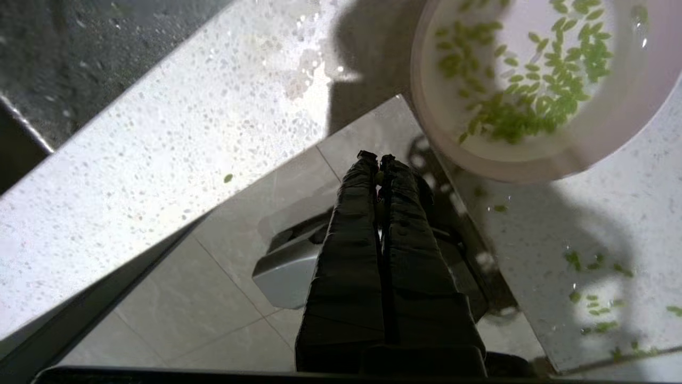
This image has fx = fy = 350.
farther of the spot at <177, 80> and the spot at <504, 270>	The spot at <504, 270>
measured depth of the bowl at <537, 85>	21.4 centimeters
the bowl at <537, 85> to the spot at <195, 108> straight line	22.1 centimeters
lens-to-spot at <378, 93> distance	22.2 centimeters
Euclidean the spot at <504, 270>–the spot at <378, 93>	16.3 centimeters
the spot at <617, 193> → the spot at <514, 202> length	6.4 centimeters
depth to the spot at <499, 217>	25.0 centimeters
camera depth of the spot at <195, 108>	23.4 centimeters
